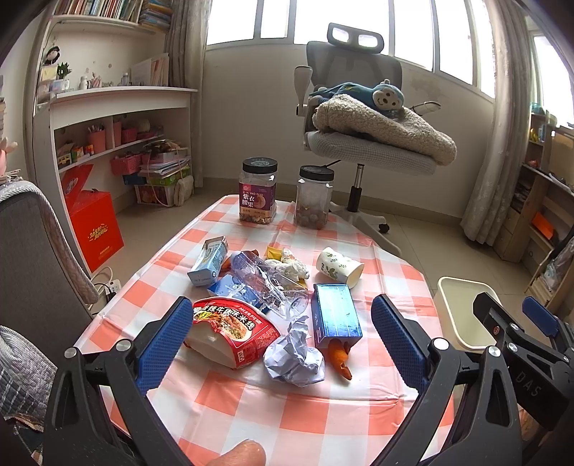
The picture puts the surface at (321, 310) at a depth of 323mm.
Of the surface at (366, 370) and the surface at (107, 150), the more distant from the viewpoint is the surface at (107, 150).
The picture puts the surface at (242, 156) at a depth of 1436mm.
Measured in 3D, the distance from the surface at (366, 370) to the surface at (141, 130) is 1582mm.
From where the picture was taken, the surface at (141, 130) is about 1086mm away.
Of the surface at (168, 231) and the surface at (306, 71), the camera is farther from the surface at (168, 231).
